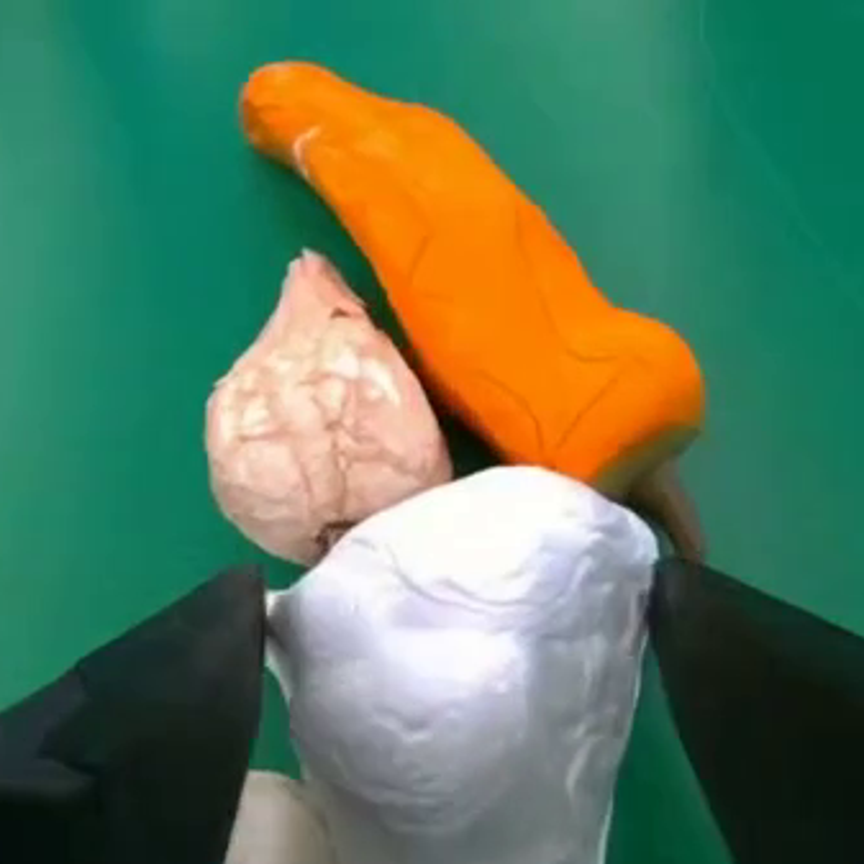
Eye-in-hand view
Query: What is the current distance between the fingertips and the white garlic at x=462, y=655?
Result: 0.019 metres
